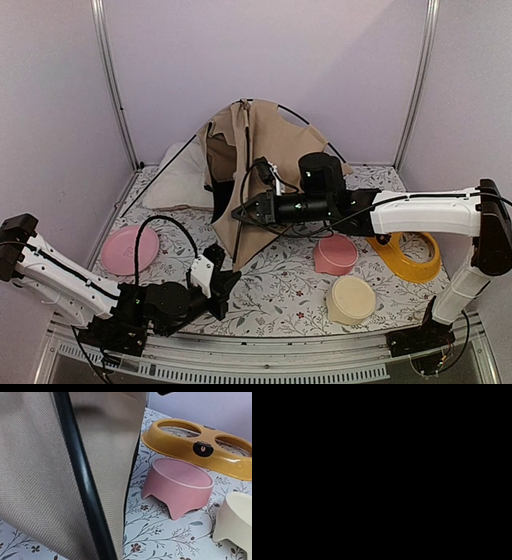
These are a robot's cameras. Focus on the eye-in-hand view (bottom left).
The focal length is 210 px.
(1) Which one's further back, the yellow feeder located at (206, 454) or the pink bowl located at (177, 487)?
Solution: the yellow feeder
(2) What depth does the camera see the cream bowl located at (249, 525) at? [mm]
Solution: 254 millimetres
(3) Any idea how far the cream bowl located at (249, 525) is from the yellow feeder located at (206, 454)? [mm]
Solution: 272 millimetres
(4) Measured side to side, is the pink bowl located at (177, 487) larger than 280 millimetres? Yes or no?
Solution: no
